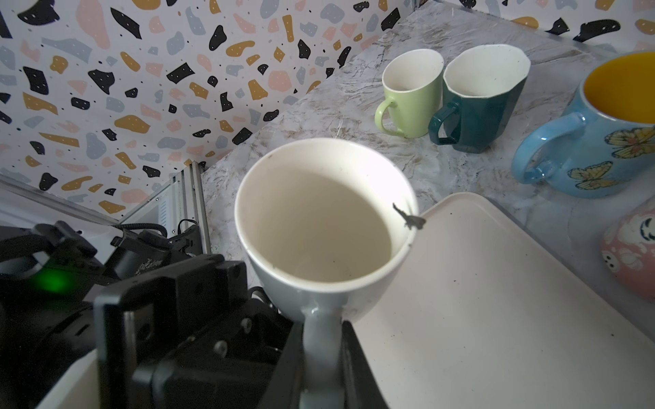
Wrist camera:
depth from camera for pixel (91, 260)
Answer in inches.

7.1 inches from the camera.

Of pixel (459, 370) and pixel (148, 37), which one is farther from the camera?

That's pixel (148, 37).

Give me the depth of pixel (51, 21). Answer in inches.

Approximately 15.5 inches.

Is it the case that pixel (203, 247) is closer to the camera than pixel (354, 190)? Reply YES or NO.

NO

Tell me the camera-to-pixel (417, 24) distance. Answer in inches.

21.0 inches from the camera.

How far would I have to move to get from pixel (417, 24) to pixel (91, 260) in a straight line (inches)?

27.0 inches or so.

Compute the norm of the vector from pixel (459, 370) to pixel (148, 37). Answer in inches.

They're about 27.9 inches apart.

